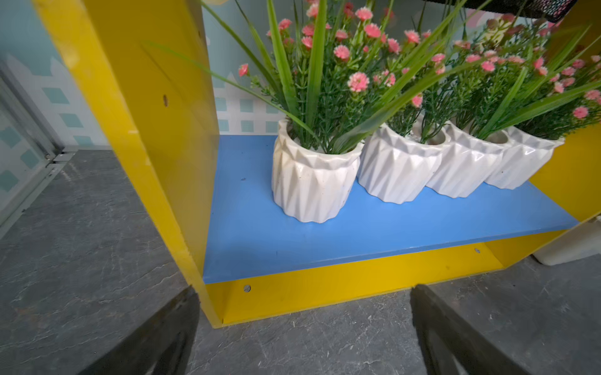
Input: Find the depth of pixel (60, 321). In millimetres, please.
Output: 252 millimetres
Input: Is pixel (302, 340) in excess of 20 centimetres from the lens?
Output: Yes
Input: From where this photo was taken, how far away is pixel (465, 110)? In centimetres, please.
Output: 25.9 centimetres
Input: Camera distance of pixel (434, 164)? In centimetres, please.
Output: 23.4 centimetres
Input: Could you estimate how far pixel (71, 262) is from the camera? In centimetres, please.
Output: 29.6 centimetres
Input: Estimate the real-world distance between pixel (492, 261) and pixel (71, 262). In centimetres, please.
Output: 68.5 centimetres
